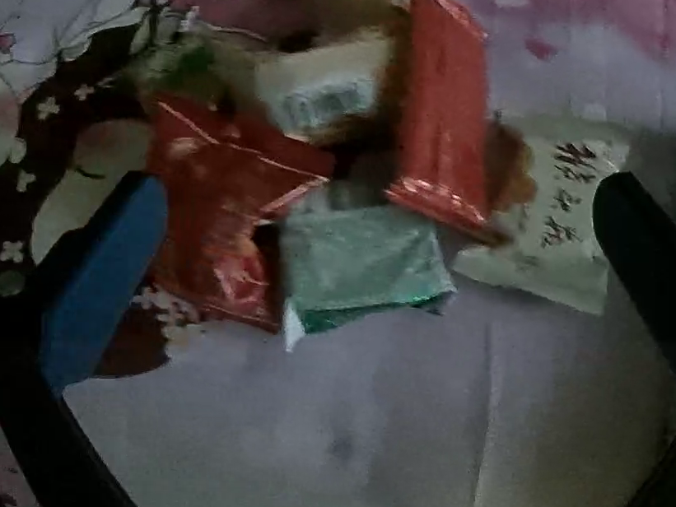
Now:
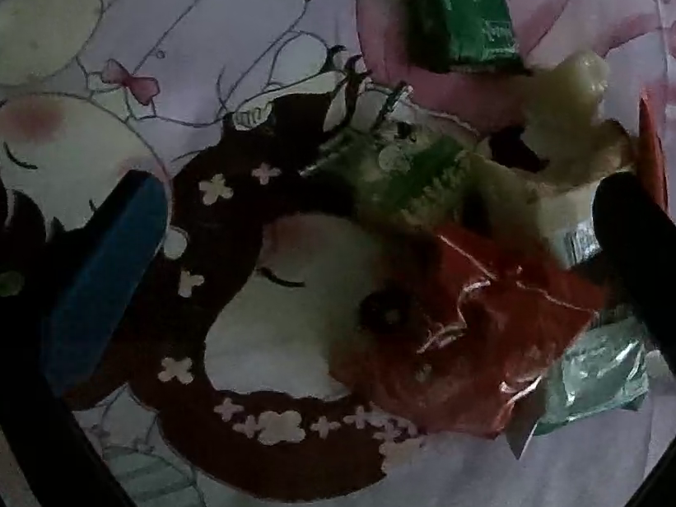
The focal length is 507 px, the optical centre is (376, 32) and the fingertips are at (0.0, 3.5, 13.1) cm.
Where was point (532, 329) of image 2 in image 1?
[230, 183]
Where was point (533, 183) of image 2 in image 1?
[254, 54]
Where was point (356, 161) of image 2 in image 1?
[136, 66]
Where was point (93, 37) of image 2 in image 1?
out of view
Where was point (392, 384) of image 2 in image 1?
[164, 263]
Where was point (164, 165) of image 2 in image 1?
[16, 95]
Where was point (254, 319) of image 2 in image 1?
[66, 206]
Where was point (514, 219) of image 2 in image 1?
[243, 91]
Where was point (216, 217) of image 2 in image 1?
[47, 128]
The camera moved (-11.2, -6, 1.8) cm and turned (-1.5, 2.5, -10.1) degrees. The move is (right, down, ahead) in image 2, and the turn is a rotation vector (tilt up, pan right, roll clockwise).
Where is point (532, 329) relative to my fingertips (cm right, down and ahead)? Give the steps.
In image 1: (230, 183)
Lens distortion: too large to triangulate
Depth ~ 13.8 cm
Right of the camera ~ 5.0 cm
Down from the camera ~ 9.6 cm
Offset = (right, down, depth) - fingertips = (5.0, 9.6, 13.8) - (0.0, 3.5, 13.1) = (5.0, 6.1, 0.7) cm
Is that point where the fingertips would close? no
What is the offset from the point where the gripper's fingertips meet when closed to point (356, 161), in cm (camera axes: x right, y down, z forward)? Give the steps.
In image 1: (136, 66)
Lens distortion: too large to triangulate
Depth ~ 19.3 cm
Right of the camera = (x - centre x) * depth / focal length = (356 - 376) * 19.3 / 507 = -0.8 cm
Down from the camera = (y - centre y) * depth / focal length = (161 - 32) * 19.3 / 507 = 4.9 cm
Offset = (right, down, depth) - fingertips = (-0.8, 4.9, 19.3) - (0.0, 3.5, 13.1) = (-0.8, 1.4, 6.2) cm
Is that point where the fingertips would close? no
